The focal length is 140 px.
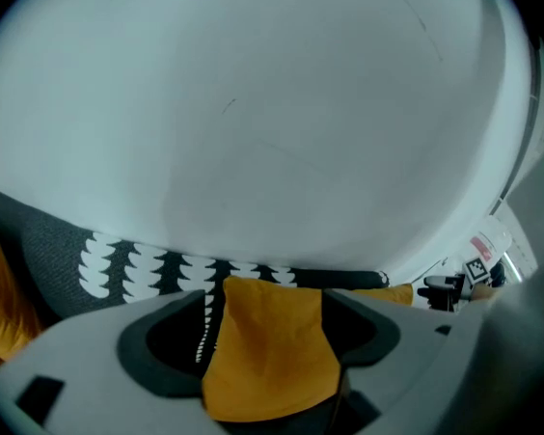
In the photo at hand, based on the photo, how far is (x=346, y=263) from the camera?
0.965 ft

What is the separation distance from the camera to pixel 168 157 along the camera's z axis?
96mm

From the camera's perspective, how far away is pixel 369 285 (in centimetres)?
33.8

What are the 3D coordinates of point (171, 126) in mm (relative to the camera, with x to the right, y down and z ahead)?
(-72, -67, 83)

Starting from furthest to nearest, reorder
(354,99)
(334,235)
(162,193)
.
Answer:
(334,235) → (162,193) → (354,99)

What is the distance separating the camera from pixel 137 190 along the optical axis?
0.104 m

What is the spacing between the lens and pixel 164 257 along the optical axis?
14.8 centimetres

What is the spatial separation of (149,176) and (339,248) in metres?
0.278

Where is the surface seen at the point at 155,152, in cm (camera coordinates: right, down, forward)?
(-9.1, -5.2, 9.1)

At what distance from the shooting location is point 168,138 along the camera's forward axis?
8.7cm

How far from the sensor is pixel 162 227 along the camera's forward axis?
138 mm

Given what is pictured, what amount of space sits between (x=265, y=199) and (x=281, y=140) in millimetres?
57

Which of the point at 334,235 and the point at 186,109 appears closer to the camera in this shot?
the point at 186,109

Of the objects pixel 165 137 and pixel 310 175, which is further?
pixel 310 175

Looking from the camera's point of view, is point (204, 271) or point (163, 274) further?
point (204, 271)

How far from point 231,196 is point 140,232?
0.404ft

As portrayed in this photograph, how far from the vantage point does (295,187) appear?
5.57 inches

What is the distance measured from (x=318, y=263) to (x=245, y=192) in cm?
20.3

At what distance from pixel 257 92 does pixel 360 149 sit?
10.8 cm

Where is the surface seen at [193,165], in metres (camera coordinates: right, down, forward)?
(-0.064, -0.043, 0.106)

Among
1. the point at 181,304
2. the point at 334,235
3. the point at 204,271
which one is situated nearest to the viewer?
the point at 181,304

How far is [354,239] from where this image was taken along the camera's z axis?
0.761 ft

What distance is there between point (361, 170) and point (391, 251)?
1.049 feet
